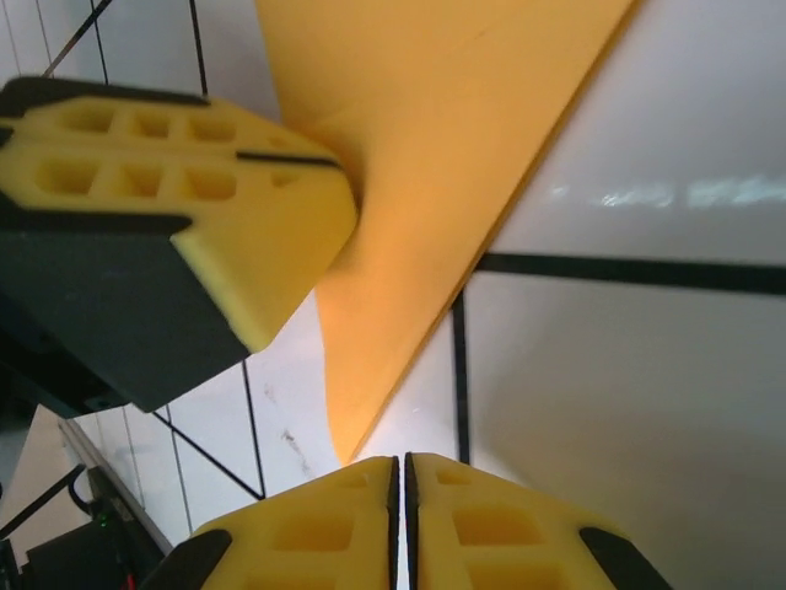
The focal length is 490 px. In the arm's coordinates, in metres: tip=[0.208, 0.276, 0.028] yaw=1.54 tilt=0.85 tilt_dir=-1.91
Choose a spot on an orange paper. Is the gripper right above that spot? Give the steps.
Orange paper: at (437, 98)
Going straight down, the gripper lands at: (461, 447)
Gap right in the picture: about -0.004 m
Gap up in the picture: about 0.071 m
Picture right, in the arm's axes = (cos(yaw), sin(yaw)) = (cos(1.54), sin(1.54)) = (0.031, 1.000)
Picture up, in the arm's axes = (-sin(yaw), cos(yaw)) = (-1.000, 0.031)
Move = gap right * picture right + gap up * picture up = -0.004 * (0.031, 1.000) + 0.071 * (-1.000, 0.031) = (-0.071, -0.002) m
Target = tip + move = (0.208, 0.276) + (-0.071, -0.002) = (0.137, 0.274) m
Distance to move = sqrt((-0.071)^2 + (-0.002)^2) = 0.071 m
Lined up (within 0.02 m)? 0.071 >= 0.02, so no
